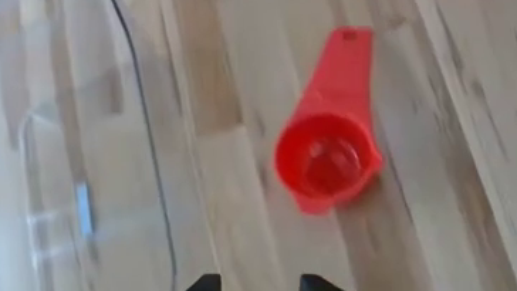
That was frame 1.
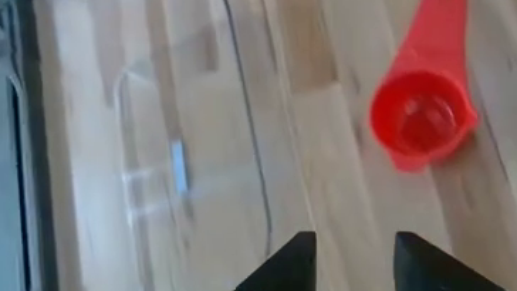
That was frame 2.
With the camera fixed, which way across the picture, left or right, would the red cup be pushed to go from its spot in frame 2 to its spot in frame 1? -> left
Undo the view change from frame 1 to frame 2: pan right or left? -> right
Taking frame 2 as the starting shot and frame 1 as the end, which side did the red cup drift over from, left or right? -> right
